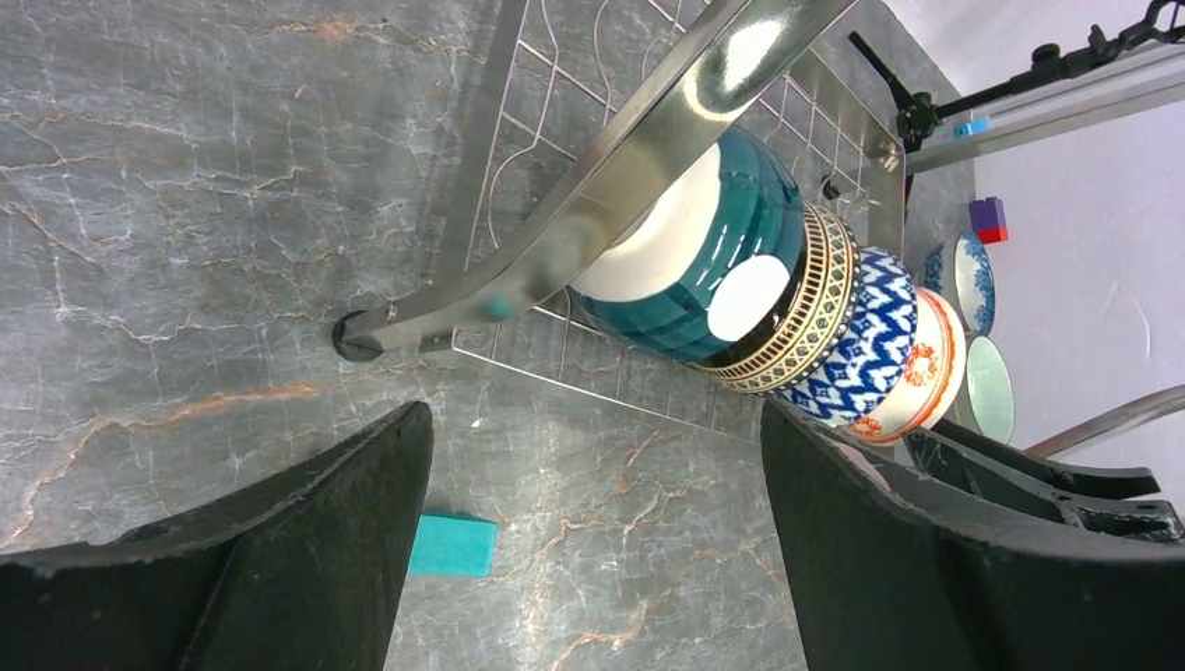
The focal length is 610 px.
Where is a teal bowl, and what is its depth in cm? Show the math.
Pixel: (685, 285)
Edge pixels: (626, 341), (791, 179)
Span in the image = √((791 - 626)² + (341 - 179)²) = 231 px
Actual span ≈ 9.8 cm
Depth = focal length · actual span / span in the image = 610 · 9.8 / 231 = 25.9 cm
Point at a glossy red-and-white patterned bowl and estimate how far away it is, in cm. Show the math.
Pixel: (920, 399)
Edge pixels: (885, 442), (953, 309)
Span in the image = √((953 - 885)² + (442 - 309)²) = 149 px
Actual span ≈ 9.5 cm
Depth = focal length · actual span / span in the image = 610 · 9.5 / 149 = 38.9 cm
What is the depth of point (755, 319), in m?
0.257
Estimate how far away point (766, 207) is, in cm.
24.0
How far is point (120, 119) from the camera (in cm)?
22.6
